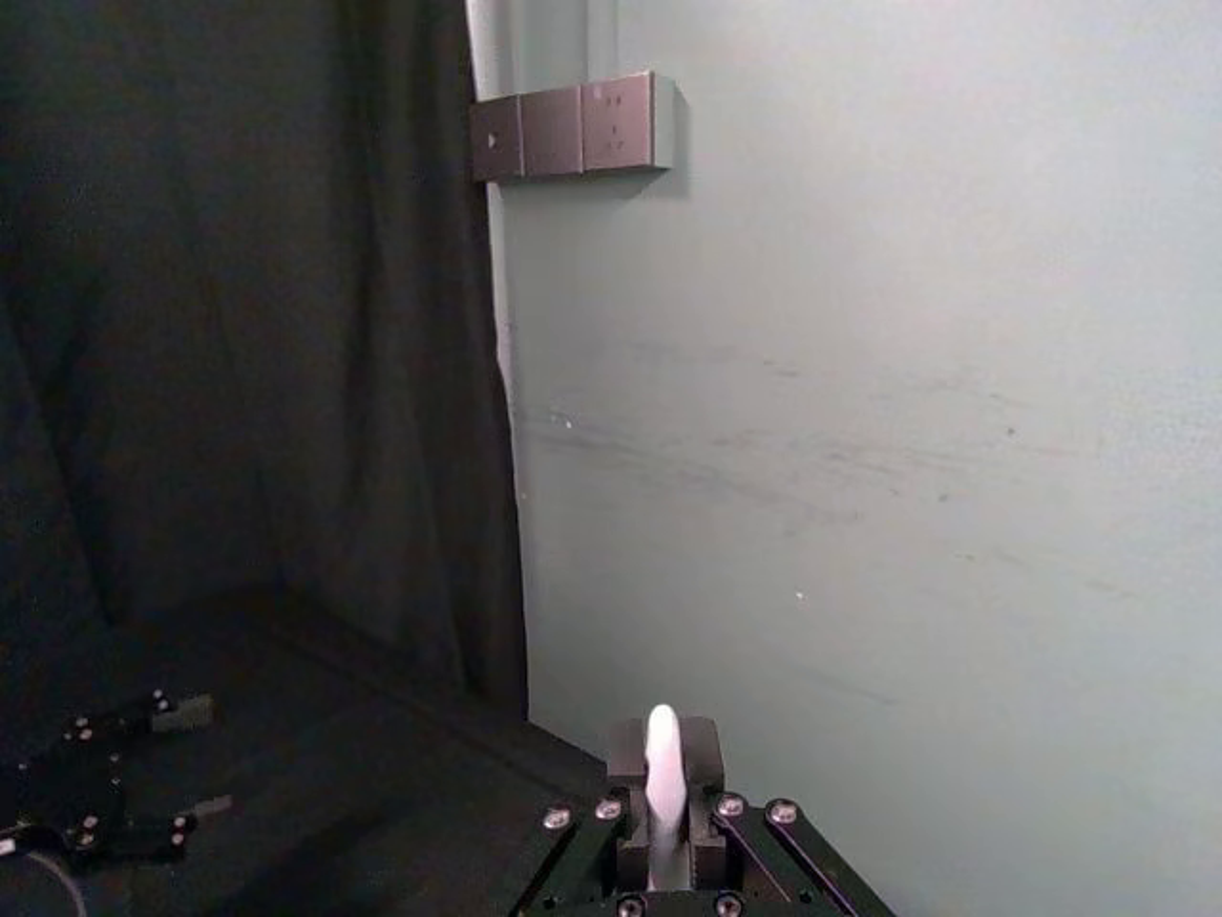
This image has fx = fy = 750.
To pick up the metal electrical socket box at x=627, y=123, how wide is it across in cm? The real-world width of the metal electrical socket box at x=627, y=123 is close to 8.8 cm.
